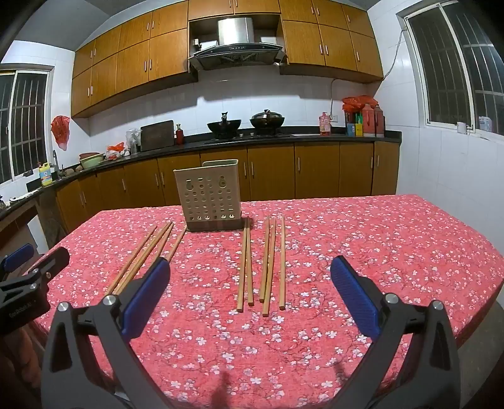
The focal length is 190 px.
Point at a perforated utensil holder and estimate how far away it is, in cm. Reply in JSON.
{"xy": [209, 189], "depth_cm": 38.5}
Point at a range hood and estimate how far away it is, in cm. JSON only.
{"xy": [237, 48], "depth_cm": 125.8}
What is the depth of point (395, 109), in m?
1.393
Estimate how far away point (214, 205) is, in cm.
40.2
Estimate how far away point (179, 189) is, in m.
0.384
